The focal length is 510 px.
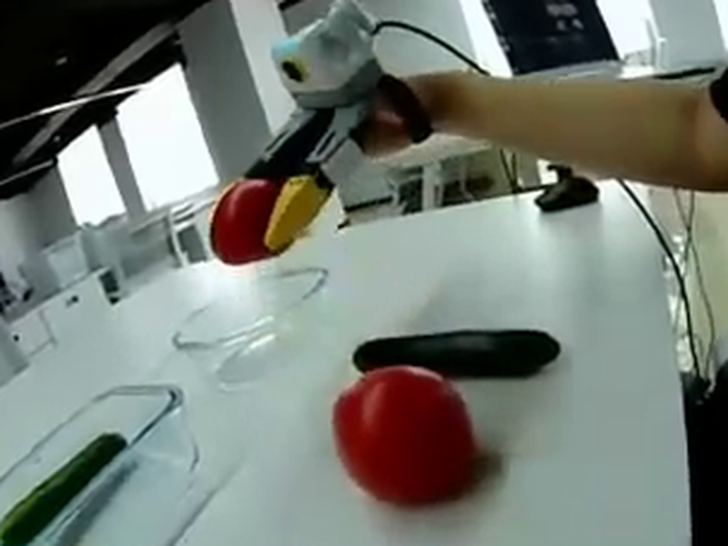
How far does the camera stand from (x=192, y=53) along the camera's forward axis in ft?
13.79

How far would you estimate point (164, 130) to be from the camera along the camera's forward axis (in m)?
5.47

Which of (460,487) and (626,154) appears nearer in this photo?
(460,487)

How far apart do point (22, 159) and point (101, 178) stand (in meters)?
1.57

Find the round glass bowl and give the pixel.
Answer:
(250, 319)

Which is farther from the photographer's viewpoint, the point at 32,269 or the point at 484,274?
the point at 32,269

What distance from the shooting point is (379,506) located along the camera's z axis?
0.25 m

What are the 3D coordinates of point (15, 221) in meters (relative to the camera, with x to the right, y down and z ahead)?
(-5.224, -0.871, 6.199)

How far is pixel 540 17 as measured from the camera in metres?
0.87

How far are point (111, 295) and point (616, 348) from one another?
8.905 feet

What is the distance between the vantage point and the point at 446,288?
523 mm

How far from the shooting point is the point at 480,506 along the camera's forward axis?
22.9cm

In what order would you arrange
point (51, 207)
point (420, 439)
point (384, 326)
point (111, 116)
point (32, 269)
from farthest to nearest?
point (51, 207) → point (111, 116) → point (32, 269) → point (384, 326) → point (420, 439)

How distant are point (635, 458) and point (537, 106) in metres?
0.30

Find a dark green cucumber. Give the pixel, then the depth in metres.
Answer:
(458, 353), 0.341 metres

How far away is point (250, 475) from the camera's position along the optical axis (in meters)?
0.32

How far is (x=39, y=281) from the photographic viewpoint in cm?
233.3

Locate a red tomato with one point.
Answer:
(243, 221)

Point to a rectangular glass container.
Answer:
(161, 429)

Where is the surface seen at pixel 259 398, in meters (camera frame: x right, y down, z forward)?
(-0.093, 0.108, 0.427)

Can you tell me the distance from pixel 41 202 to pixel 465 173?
21.780 feet
